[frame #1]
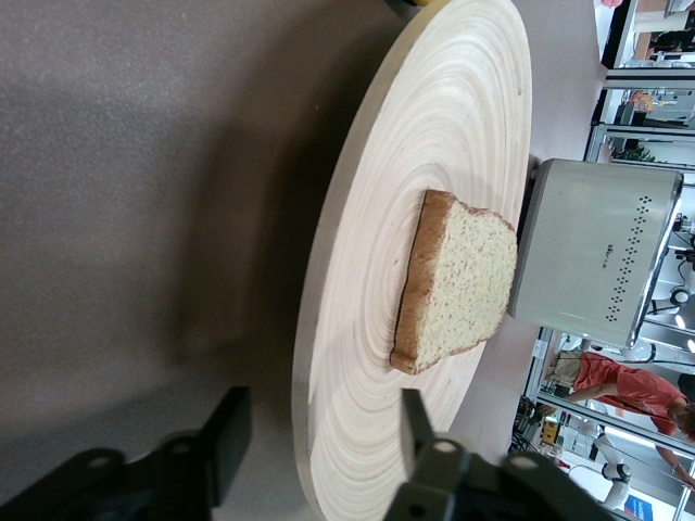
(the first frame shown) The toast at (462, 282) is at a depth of 11 inches.
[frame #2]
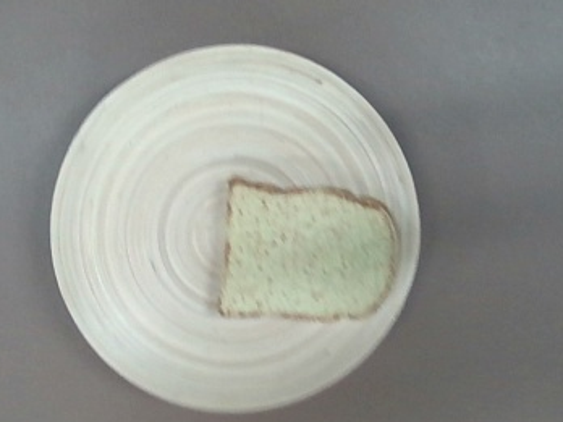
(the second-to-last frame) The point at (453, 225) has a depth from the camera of 10 inches.
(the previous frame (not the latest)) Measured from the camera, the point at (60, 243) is 4 inches away.
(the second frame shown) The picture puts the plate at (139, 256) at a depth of 21 inches.
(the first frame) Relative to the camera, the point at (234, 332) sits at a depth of 7 inches.
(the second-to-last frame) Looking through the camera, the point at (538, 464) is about 4 inches away.
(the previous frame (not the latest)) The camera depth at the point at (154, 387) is 6 inches.
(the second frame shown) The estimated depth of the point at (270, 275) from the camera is 21 inches.
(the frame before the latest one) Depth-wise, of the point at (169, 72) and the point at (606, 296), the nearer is the point at (169, 72).
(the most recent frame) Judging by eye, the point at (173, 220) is 21 inches from the camera.
